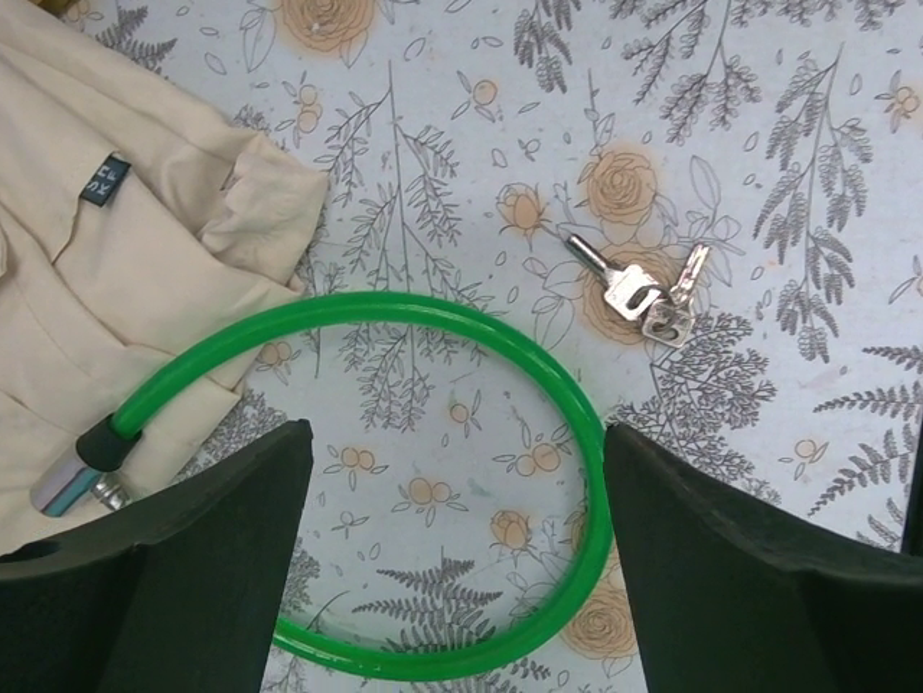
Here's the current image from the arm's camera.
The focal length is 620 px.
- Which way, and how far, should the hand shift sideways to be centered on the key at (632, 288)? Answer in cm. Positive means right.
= 6.6
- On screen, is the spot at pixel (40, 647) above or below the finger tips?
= below
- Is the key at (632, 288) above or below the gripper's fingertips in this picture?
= above
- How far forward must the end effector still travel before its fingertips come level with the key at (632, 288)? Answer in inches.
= 3.7
